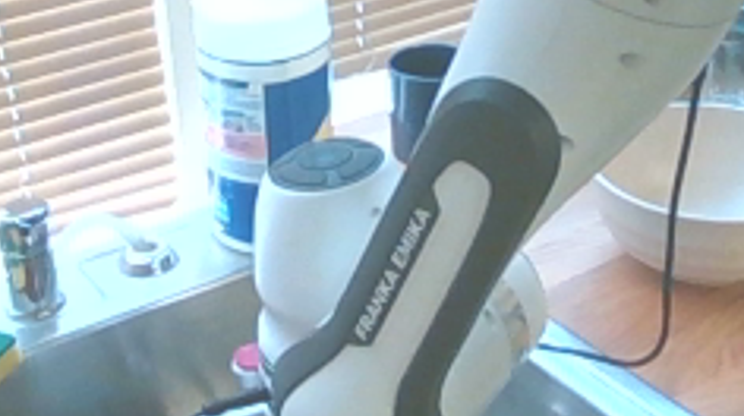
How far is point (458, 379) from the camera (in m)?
0.633
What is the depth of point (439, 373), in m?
0.588
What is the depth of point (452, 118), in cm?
54.9
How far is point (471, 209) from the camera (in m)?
0.553
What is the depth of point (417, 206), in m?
0.565
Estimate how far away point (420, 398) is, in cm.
59.5
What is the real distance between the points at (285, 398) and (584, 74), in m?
0.234
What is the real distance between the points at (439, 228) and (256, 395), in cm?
27.1
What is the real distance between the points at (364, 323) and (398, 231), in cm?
5.4
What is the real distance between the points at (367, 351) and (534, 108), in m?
0.152
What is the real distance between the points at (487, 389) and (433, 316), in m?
0.102
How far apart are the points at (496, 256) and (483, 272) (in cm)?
1.0
